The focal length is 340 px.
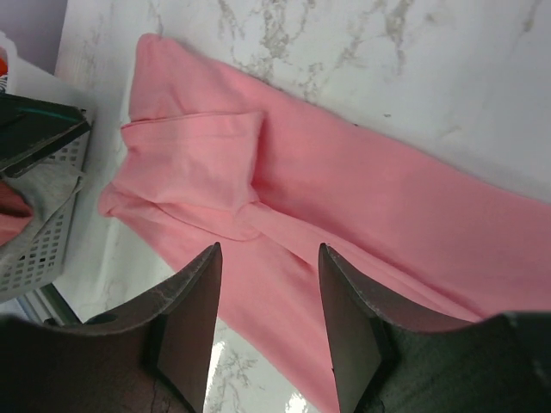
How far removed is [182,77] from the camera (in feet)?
1.020

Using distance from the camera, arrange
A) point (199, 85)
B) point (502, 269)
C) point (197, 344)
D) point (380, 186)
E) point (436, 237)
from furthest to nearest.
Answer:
point (199, 85) > point (380, 186) > point (436, 237) > point (502, 269) > point (197, 344)

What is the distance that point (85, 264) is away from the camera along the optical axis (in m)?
0.456

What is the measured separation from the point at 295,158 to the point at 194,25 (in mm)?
191

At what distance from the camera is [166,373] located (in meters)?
0.073

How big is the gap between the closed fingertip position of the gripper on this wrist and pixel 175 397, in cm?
7.7

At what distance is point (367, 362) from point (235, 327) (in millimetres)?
239

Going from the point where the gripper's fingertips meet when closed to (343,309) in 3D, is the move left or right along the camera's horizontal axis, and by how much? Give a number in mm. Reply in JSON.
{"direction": "right", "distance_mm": 22}

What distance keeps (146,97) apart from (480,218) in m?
0.305

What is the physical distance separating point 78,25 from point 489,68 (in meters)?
0.525

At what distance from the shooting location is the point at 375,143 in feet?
0.737

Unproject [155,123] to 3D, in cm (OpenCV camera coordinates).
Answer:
(-11.8, -8.3, 33.4)

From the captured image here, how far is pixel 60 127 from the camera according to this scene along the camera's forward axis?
0.257 meters

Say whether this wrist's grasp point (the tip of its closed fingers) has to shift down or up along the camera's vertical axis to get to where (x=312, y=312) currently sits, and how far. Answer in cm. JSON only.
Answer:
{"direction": "down", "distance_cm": 5.8}

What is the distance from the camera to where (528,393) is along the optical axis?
0.032m

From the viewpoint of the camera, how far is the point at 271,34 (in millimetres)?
279

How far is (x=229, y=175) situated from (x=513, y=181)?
192 mm

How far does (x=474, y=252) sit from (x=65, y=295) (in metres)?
0.531

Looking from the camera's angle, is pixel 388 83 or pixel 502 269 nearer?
pixel 502 269

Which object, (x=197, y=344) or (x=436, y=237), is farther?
(x=436, y=237)

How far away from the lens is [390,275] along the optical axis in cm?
21.3

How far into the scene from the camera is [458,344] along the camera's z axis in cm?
4.3

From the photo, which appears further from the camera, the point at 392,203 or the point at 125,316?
the point at 392,203

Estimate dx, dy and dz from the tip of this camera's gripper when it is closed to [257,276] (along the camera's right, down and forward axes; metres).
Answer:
(-0.012, 0.037, 0.134)

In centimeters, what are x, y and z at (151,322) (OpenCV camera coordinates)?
(-2.6, 2.4, 7.1)

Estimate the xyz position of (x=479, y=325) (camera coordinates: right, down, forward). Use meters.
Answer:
(0.024, 0.014, 0.040)

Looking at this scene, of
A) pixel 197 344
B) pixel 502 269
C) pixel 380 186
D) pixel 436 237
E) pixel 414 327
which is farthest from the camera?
pixel 380 186
